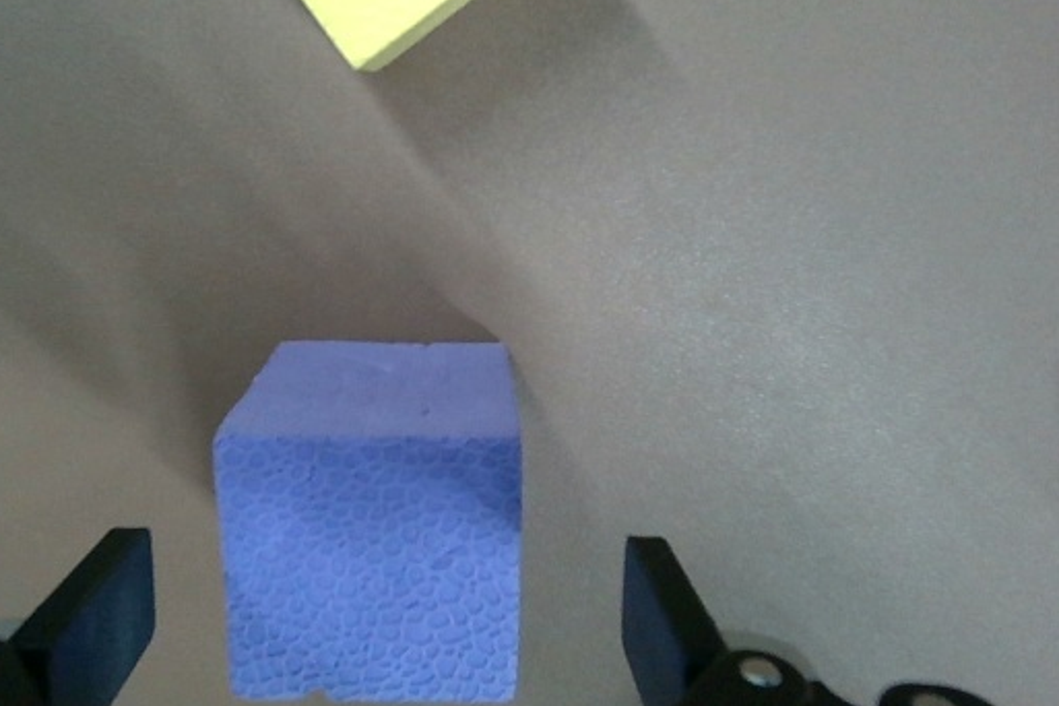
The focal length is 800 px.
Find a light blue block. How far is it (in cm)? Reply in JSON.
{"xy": [366, 459], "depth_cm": 15.0}
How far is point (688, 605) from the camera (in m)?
0.123
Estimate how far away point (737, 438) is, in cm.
21.5
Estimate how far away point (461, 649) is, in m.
0.158
